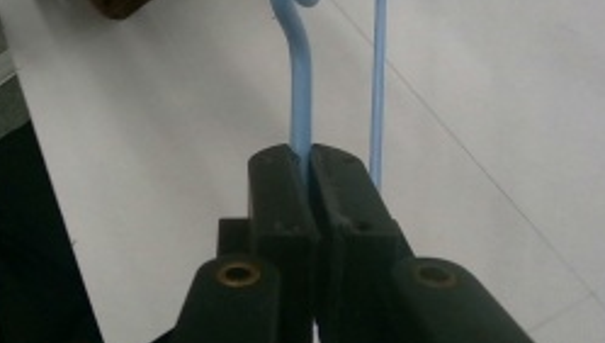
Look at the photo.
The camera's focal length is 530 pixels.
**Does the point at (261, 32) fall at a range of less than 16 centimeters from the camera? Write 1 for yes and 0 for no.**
0

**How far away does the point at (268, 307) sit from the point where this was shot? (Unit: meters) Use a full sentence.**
The range from the camera to the point at (268, 307) is 0.064 meters.

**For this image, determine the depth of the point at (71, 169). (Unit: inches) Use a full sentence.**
Looking through the camera, the point at (71, 169) is about 12.0 inches away.

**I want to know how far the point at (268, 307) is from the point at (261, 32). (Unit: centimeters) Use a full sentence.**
The segment joining the point at (268, 307) and the point at (261, 32) has a length of 26.6 centimeters.

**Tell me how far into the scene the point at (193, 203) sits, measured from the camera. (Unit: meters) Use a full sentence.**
The point at (193, 203) is at a depth of 0.278 meters.

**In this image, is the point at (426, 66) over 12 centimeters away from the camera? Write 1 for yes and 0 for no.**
1

